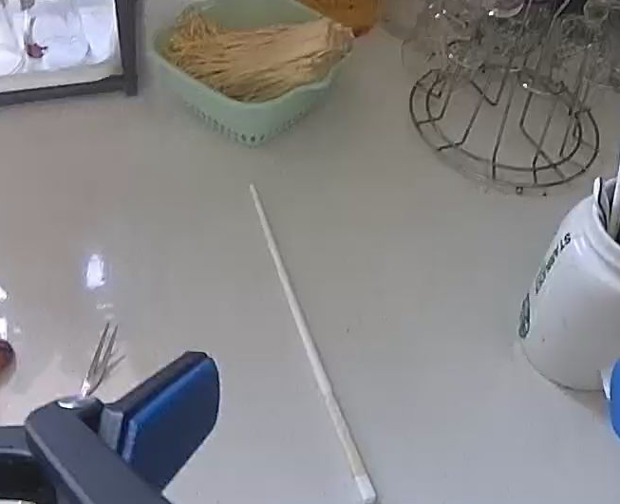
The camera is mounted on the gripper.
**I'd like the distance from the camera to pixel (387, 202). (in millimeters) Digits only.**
537

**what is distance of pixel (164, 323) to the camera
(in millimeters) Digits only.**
460

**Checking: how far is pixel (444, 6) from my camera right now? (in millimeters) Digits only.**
551

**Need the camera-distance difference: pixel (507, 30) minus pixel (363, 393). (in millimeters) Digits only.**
115

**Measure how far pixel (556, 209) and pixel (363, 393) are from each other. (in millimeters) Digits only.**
232

